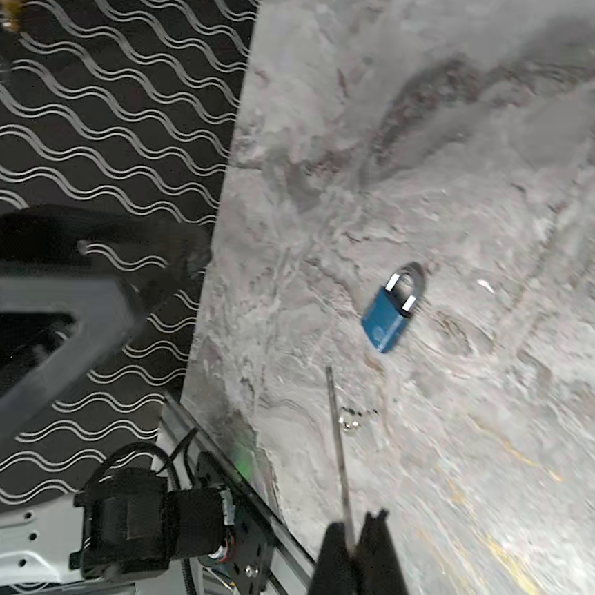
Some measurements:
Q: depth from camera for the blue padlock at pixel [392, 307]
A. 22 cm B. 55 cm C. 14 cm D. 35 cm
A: D
